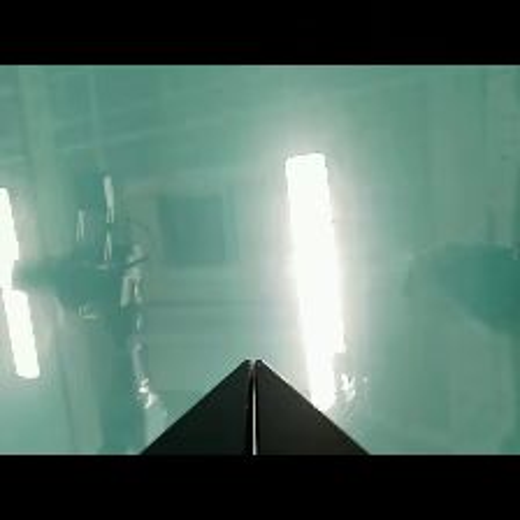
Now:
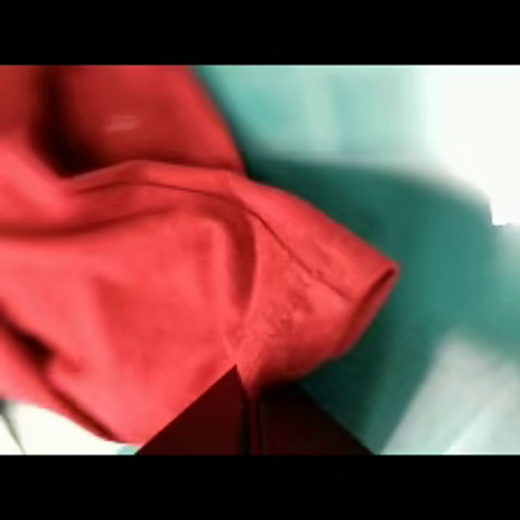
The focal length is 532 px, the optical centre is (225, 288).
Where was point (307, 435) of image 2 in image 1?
on the gripper
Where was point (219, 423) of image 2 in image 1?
on the gripper
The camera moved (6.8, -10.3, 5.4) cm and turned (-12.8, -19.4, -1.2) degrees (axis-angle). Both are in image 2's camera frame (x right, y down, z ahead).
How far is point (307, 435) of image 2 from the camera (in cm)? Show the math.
In image 1: it moves with the camera, so can't triangulate
Estimated depth ≈ 11.2 cm
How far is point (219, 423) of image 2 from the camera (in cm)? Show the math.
In image 1: it moves with the camera, so can't triangulate
Estimated depth ≈ 12.0 cm
